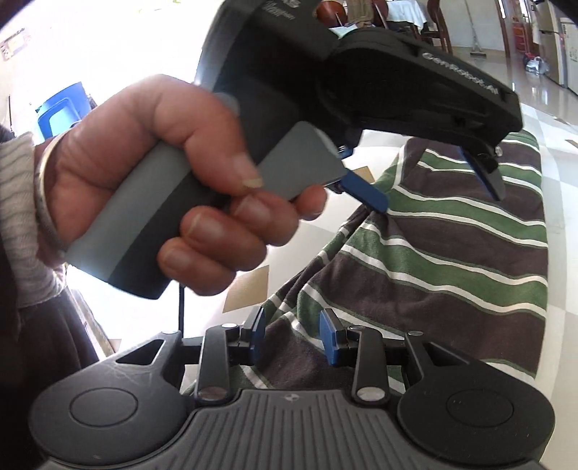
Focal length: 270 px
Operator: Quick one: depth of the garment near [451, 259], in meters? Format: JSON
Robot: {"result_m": 0.178}
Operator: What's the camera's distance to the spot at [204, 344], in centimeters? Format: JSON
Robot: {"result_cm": 8.1}
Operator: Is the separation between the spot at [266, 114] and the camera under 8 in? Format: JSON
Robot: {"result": true}
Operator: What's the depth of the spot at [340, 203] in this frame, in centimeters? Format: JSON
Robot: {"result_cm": 29.2}
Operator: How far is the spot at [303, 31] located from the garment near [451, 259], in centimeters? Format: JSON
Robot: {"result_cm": 17.8}
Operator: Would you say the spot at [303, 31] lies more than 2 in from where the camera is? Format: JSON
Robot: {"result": true}
